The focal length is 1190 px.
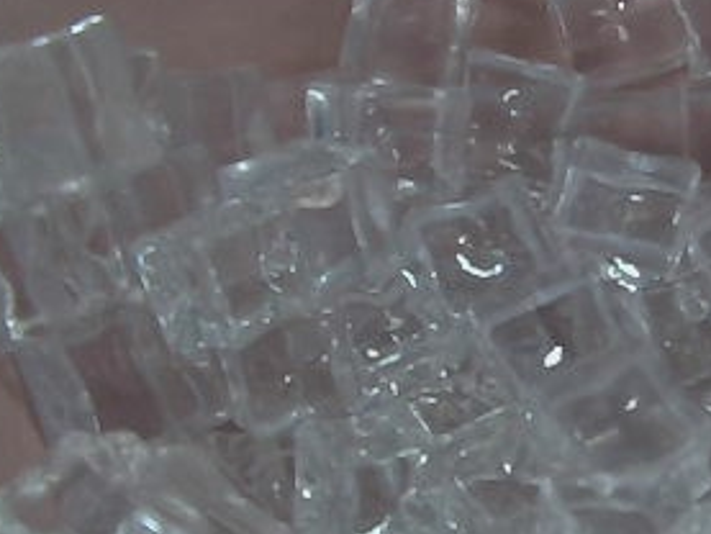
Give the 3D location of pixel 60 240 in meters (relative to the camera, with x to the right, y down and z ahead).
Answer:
(-0.042, -0.004, 0.183)

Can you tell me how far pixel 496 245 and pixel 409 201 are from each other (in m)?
0.02

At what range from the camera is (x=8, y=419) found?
0.17 metres

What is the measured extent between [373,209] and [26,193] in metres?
0.05

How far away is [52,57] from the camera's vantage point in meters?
0.19

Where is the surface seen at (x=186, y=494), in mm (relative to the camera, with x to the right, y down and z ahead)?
(-21, 28, 152)

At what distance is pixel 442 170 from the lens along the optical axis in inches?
8.52

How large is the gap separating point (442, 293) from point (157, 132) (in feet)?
0.17

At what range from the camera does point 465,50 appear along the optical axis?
0.24 metres

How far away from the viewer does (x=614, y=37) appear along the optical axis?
0.764ft

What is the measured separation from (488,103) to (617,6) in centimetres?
3.4

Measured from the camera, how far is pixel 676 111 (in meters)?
0.22

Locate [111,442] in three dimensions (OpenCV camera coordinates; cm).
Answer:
(-2.9, 2.2, 15.1)

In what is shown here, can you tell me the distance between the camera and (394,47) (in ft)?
0.78

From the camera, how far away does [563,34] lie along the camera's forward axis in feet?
0.78

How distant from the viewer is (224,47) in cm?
22.9
